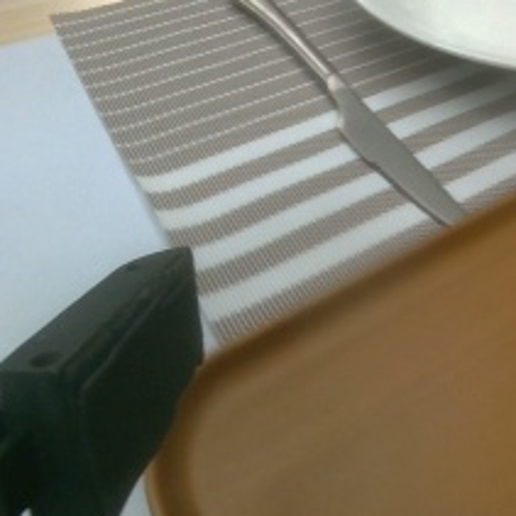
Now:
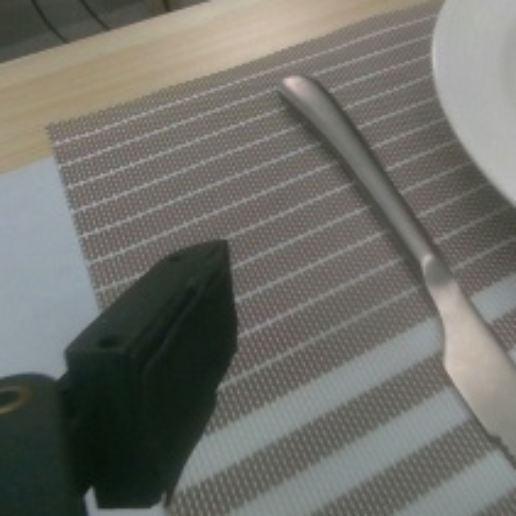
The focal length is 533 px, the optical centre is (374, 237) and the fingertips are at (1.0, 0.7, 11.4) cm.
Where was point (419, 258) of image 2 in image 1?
[326, 80]
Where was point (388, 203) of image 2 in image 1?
[306, 52]
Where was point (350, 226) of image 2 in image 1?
[278, 65]
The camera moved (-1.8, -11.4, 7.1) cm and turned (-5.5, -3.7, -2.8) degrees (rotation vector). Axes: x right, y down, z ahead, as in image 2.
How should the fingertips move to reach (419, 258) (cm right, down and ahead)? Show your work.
Match in image 1: (326, 80)
Lens distortion: small
With the camera's turn undone = (326, 80) rotated by (5.5, 3.7, 2.8) degrees = (369, 22)
Parallax in y = 22 − 258 = -236 px
Pixels from centre = 22 − 237 = -215 px
Depth = (focal length × move down − pixels from centre × move ahead) / parallax = (533 × (-11.4) − (-215) × 7.1) / (-236) = (-6076.2 − (-1526.5)) / (-236) = -4549.7 / (-236) = 19.3 cm
Right of the camera = (x − centre x) × depth / focal length = (419 − 374) × 19.3 / 533 = 1.6 cm
Down from the camera = (y − centre y) × depth / focal length = (258 − 237) × 19.3 / 533 = 0.8 cm
Offset = (right, down, depth) − fingertips = (1.6, 0.8, 19.3) − (1.0, 0.7, 11.4) = (0.6, 0.1, 7.9) cm
Between the fingers? no
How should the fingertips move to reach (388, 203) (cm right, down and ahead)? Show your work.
Match in image 1: (306, 52)
Lens distortion: small
With the camera's turn undone = (306, 52) rotated by (5.5, 3.7, 2.8) degrees = (349, -9)
Parallax in y = -9 − 203 = -212 px
Pixels from centre = -9 − 237 = -246 px
Depth = (focal length × move down − pixels from centre × move ahead) / parallax = (533 × (-11.4) − (-246) × 7.1) / (-212) = (-6076.2 − (-1746.6)) / (-212) = -4329.6 / (-212) = 20.4 cm
Right of the camera = (x − centre x) × depth / focal length = (388 − 374) × 20.4 / 533 = 0.5 cm
Down from the camera = (y − centre y) × depth / focal length = (203 − 237) × 20.4 / 533 = -1.3 cm
Offset = (right, down, depth) − fingertips = (0.5, -1.3, 20.4) − (1.0, 0.7, 11.4) = (-0.5, -2.0, 9.0) cm
Between the fingers? no
